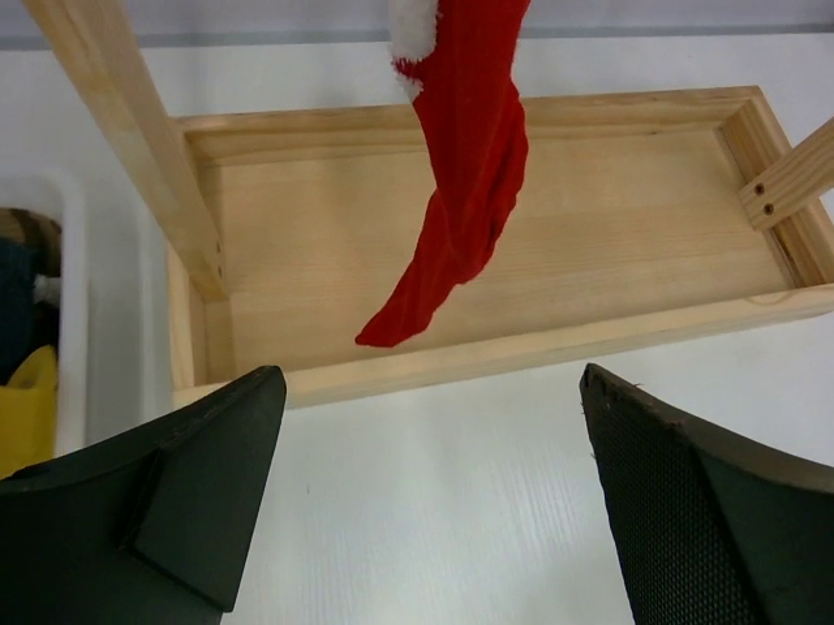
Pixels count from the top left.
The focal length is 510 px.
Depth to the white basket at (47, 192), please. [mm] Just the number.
314
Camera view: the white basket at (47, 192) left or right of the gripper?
left
